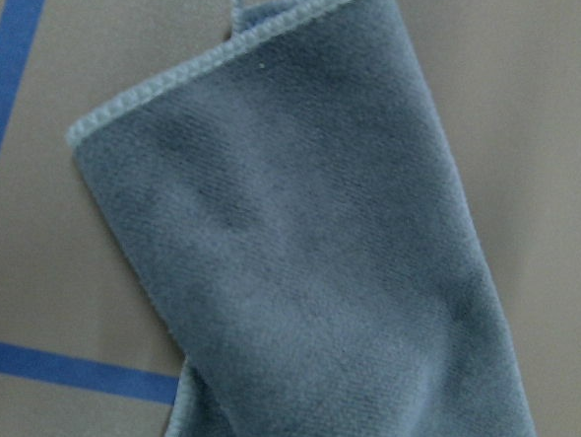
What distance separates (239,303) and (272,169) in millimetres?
43

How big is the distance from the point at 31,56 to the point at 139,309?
3.35 inches

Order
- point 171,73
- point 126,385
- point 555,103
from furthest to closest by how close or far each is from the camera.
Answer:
point 555,103 > point 126,385 > point 171,73

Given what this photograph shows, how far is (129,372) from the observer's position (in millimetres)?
153

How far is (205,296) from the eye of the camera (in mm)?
134

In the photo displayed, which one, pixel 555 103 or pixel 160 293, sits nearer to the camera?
pixel 160 293

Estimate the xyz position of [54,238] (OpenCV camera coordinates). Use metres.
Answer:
(-0.074, 0.006, 0.144)

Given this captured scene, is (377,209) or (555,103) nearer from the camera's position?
(377,209)

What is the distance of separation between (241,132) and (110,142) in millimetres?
38

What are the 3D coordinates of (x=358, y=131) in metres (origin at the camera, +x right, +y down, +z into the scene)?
(0.022, -0.028, 0.148)

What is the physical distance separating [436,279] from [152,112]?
10.9 centimetres

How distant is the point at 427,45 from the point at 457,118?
0.029 metres

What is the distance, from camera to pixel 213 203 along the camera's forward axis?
13.8 centimetres

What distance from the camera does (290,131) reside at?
14.5 centimetres

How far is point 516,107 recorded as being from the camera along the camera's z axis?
0.174 metres

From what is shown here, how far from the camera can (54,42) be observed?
13.8 cm

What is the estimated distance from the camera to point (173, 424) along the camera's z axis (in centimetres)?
14.9

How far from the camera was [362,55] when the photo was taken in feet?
0.452

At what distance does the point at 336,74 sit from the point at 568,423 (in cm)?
17.9

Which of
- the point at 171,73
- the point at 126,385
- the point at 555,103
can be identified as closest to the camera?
the point at 171,73

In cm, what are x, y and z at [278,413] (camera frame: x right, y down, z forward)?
(-0.4, 5.7, 13.4)

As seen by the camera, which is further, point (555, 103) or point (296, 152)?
point (555, 103)

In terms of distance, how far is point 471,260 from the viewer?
160 millimetres
